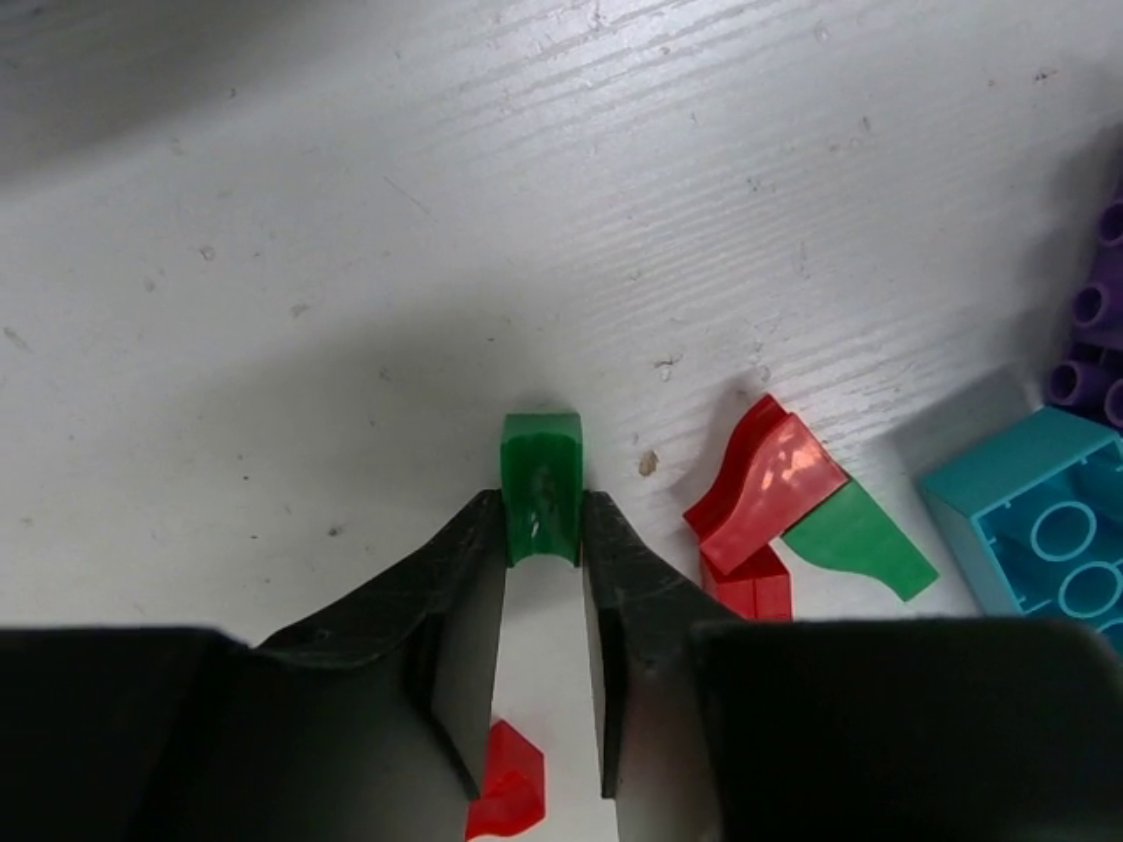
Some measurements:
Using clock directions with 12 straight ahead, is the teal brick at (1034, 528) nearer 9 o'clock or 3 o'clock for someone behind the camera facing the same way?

3 o'clock

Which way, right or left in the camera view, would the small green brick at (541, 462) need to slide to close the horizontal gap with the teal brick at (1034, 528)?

right

